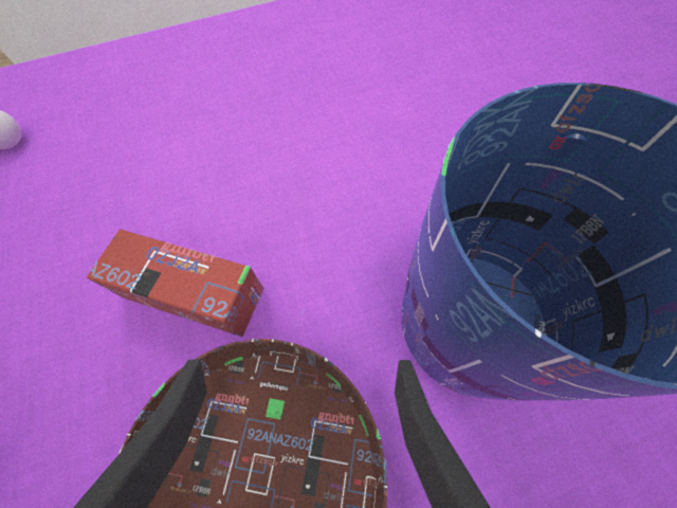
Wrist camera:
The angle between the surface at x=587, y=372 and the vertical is 0 degrees.
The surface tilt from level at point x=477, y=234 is 85 degrees.
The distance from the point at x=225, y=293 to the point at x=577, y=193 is 0.163 metres.
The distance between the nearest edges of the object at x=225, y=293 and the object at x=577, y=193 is 0.079 metres.
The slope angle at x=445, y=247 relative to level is 90 degrees.
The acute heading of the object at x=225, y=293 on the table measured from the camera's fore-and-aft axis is 69 degrees.
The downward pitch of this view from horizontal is 64 degrees.
